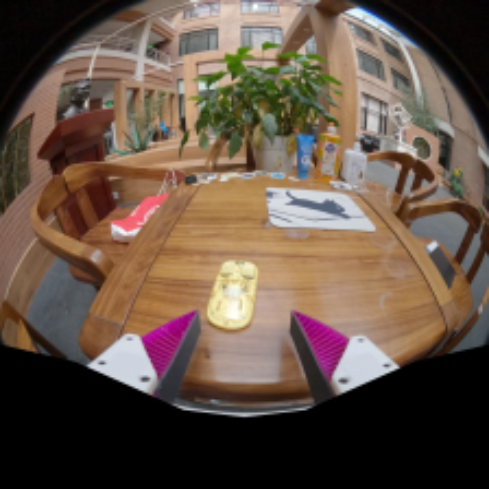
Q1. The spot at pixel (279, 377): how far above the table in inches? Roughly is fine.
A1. 0 in

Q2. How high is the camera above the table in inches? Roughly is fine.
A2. 8 in

